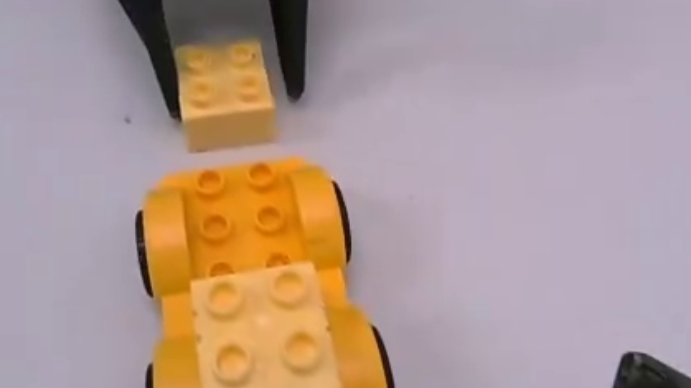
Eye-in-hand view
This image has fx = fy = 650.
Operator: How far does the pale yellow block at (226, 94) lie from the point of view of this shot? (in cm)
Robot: Its depth is about 22.6 cm.
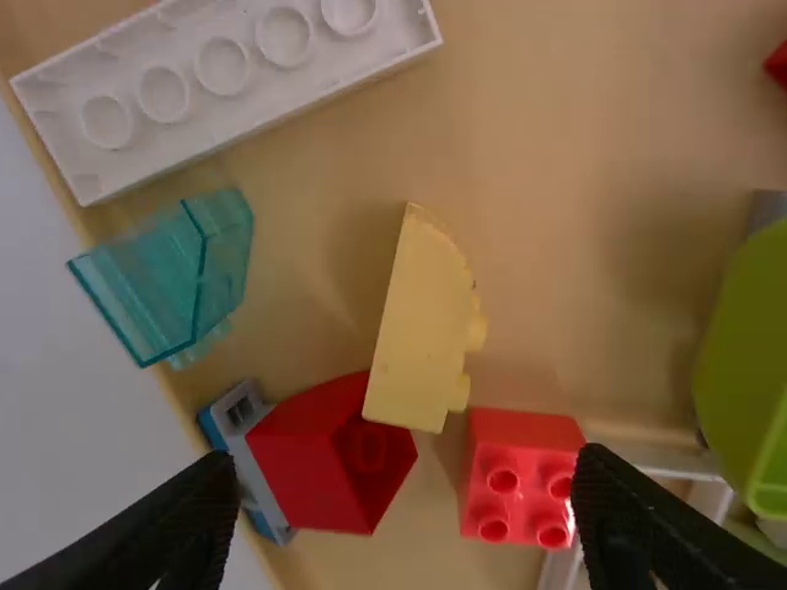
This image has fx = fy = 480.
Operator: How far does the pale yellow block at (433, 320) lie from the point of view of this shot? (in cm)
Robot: Its depth is about 10.7 cm.
